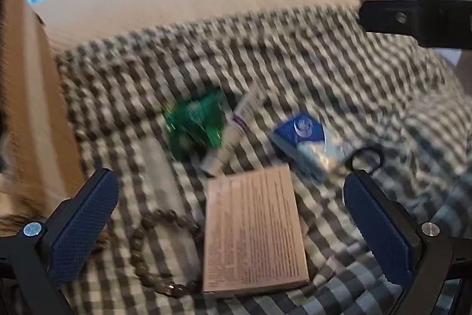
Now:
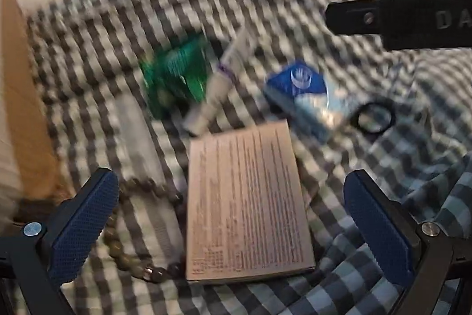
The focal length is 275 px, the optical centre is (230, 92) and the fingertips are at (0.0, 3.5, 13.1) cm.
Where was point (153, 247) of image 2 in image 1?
[174, 268]
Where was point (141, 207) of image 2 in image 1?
[164, 235]
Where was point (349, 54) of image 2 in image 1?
[347, 103]
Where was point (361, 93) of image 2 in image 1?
[356, 139]
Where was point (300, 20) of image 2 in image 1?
[305, 72]
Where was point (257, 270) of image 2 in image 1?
[262, 283]
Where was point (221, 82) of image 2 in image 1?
[234, 130]
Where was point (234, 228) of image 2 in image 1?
[243, 249]
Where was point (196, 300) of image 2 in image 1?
[210, 311]
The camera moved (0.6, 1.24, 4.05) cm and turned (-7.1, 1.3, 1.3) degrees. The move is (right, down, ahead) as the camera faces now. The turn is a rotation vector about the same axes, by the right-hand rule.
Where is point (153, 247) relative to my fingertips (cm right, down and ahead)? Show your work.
Same point in image 1: (174, 268)
Lens distortion: too large to triangulate
Depth by eye: about 16.4 cm
Right of the camera: about -5.4 cm
Down from the camera: about 10.7 cm
Offset = (right, down, depth) - fingertips = (-5.4, 10.7, 16.4) - (0.0, 3.5, 13.1) = (-5.4, 7.2, 3.3) cm
Between the fingers? no
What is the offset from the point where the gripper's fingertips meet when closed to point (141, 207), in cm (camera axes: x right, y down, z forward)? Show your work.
Same point in image 1: (164, 235)
Lens distortion: large, but it mostly cancels out here
With the camera's turn undone = (164, 235) rotated by (7.1, -1.3, -1.3) degrees = (164, 196)
Disparity in x = 164 - 141 = 23 px
Pixels from centre = 164 - 230 = -66 px
Depth = (focal length * move right - pixels from centre * move ahead) / disparity = (275 * 0.6 - (-66) * 4.05) / 23 = (165 - (-267.3)) / 23 = 432.3 / 23 = 18.8 cm
Right of the camera: about -6.7 cm
Down from the camera: about 8.7 cm
Offset = (right, down, depth) - fingertips = (-6.7, 8.7, 18.8) - (0.0, 3.5, 13.1) = (-6.7, 5.2, 5.7) cm
Between the fingers? no
